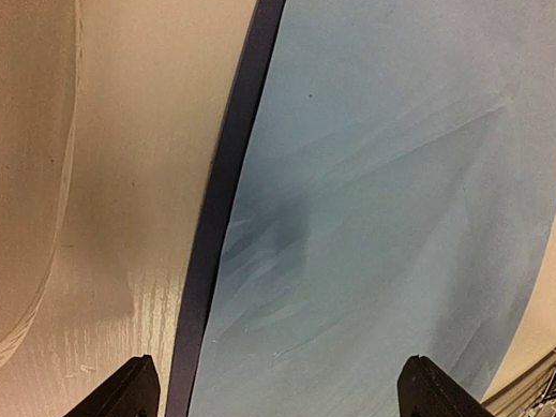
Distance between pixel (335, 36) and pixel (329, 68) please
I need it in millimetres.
12 mm
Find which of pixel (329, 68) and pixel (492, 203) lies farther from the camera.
Pixel (492, 203)
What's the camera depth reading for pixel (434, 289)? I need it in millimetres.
184 mm
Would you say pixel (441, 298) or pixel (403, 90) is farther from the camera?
Pixel (441, 298)
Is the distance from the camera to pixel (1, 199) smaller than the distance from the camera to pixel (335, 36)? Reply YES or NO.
YES
